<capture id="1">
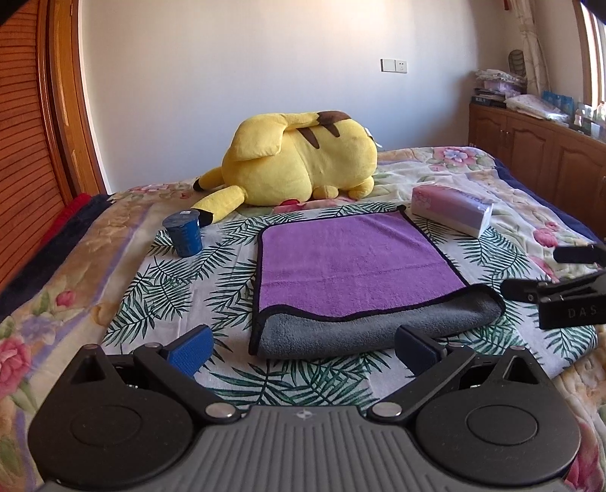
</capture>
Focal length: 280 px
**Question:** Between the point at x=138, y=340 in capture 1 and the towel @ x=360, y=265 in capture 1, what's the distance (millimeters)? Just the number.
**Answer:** 304

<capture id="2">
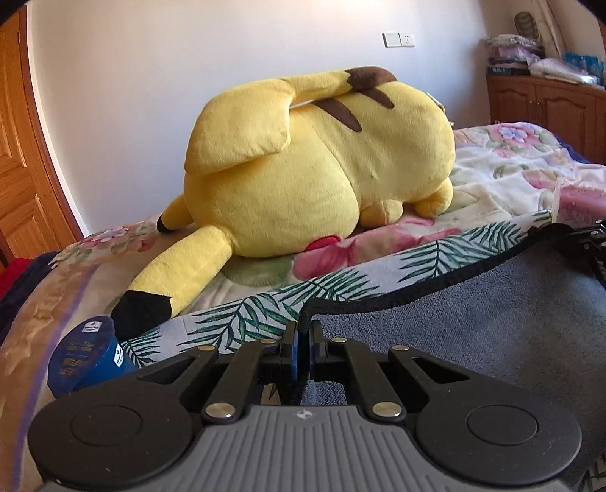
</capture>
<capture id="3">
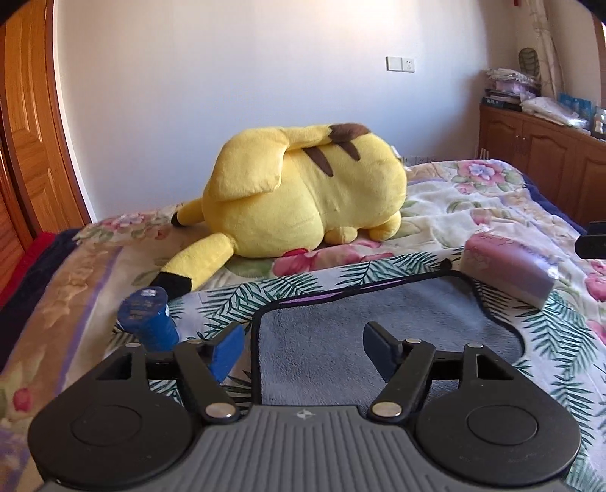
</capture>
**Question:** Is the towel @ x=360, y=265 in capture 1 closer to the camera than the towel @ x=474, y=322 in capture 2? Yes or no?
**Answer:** no

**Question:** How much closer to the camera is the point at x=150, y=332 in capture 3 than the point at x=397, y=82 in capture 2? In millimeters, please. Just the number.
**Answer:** 52

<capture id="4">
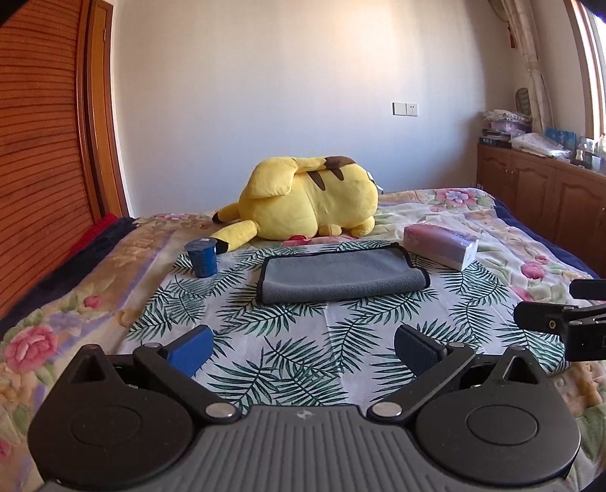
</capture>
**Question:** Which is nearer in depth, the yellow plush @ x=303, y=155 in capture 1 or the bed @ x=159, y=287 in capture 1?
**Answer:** bed

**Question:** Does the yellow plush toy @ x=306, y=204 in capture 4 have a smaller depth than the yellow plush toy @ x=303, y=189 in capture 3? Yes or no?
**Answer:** no

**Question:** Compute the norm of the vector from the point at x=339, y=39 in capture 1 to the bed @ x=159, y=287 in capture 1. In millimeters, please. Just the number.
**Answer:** 1530

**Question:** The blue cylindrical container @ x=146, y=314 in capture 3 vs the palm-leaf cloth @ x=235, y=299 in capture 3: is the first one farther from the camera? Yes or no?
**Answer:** no

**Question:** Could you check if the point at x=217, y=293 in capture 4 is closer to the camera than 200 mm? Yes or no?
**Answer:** no

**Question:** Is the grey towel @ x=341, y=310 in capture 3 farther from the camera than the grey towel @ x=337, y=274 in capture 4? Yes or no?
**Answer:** no

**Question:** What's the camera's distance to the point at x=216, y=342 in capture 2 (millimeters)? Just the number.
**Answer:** 207

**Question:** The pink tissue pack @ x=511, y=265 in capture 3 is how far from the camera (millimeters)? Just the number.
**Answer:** 299

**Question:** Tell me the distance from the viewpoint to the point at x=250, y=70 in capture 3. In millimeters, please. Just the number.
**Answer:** 1082

